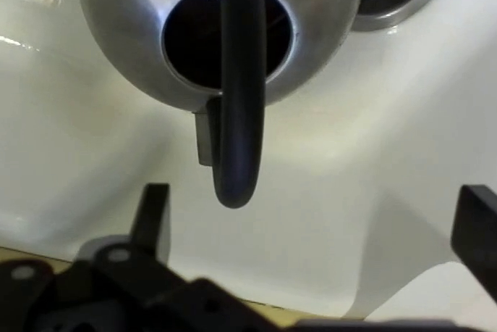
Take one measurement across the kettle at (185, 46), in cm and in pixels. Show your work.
Real size ≈ 14.9 cm
Edge pixels: (100, 46), (338, 46)
Size in pixels = 338 - 100 = 238 px
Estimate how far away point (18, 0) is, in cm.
41.4
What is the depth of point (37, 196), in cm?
39.3
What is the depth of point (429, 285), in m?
0.423
